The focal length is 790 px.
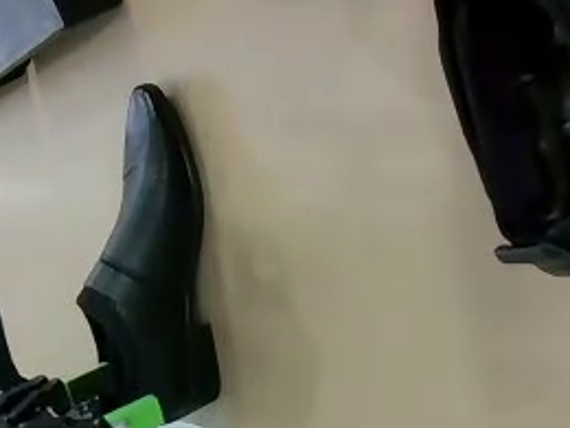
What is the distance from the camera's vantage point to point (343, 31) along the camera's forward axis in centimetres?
46.9

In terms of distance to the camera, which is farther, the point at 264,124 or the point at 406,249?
the point at 264,124

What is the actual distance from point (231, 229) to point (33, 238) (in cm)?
41.7

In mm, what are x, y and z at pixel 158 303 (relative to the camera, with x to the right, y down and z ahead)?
(-95, 68, 596)

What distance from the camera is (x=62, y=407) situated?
0.542 metres

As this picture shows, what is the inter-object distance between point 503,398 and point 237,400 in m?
0.274

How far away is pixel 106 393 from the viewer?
607mm

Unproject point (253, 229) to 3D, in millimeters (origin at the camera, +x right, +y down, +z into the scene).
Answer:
(-23, 11, 578)

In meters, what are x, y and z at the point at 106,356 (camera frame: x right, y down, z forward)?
(-0.141, 0.113, 0.615)

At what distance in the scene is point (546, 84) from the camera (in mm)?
335

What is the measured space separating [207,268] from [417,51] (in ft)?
0.925

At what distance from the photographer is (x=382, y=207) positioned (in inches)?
18.62

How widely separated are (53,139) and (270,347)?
1.236ft

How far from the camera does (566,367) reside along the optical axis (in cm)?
38.7

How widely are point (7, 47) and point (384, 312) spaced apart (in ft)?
1.444

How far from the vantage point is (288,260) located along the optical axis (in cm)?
55.1

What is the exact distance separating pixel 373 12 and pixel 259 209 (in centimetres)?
17.8

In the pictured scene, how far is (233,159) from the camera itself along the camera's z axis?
58.1cm

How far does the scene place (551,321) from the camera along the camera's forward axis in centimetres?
39.1
